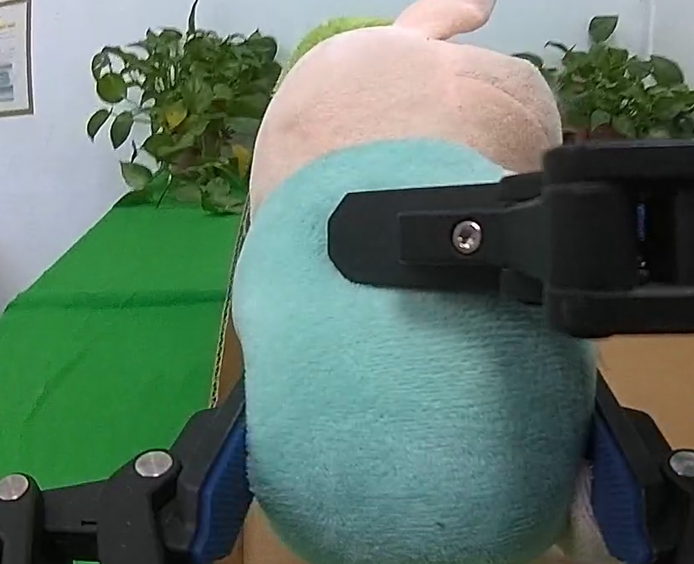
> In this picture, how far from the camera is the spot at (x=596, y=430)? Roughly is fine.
Roughly 9 cm from the viewpoint.
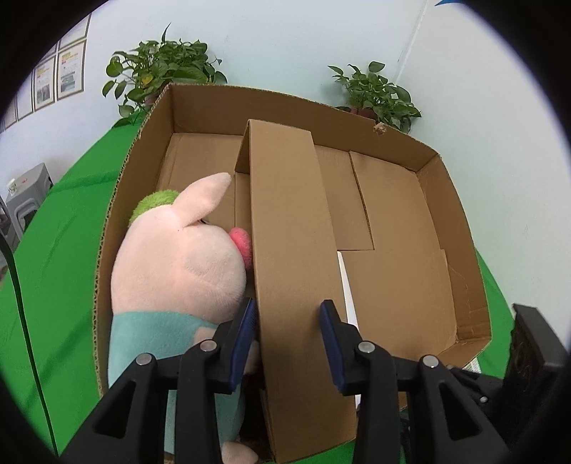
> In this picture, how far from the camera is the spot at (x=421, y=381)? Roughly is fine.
Roughly 6 cm from the viewpoint.
